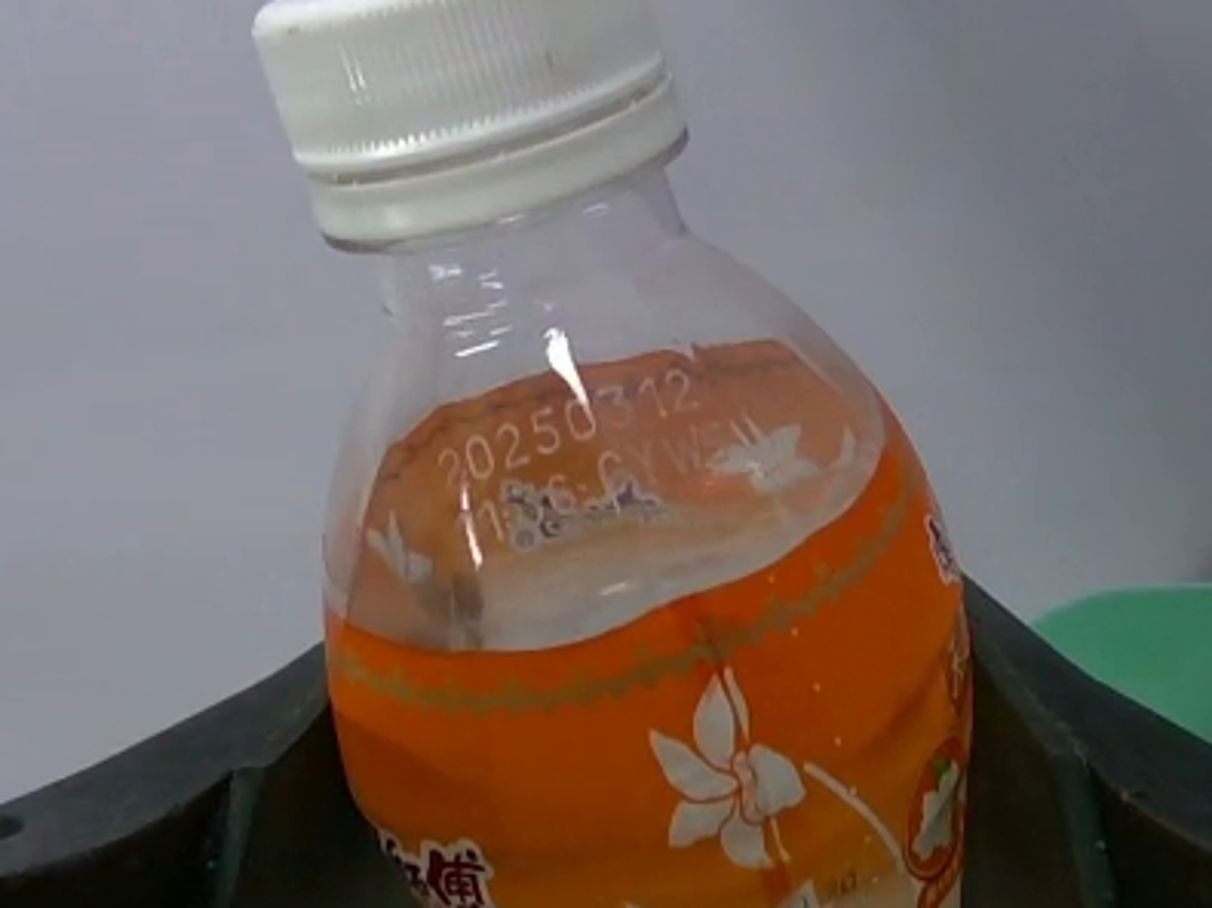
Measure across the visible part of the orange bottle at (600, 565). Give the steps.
Real size ≈ 5.4 cm
Endpoints: (326, 597), (939, 526)
Size in the image = √((939 - 326)² + (597 - 526)²) = 617 px
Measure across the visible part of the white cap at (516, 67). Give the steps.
Real size ≈ 3.0 cm
Endpoints: (291, 137), (652, 26)
Size in the image = √((652 - 291)² + (137 - 26)²) = 378 px
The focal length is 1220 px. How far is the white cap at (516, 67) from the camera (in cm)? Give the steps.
Distance from the camera = focal length × real size / size in the image = 1220 × 3.0 / 378 = 9.7 cm
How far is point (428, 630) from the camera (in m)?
0.094
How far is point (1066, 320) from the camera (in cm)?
64.0
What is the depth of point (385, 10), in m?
0.087
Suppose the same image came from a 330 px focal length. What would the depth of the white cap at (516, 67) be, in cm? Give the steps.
Distance from the camera = focal length × real size / size in the image = 330 × 3.0 / 378 = 2.6 cm
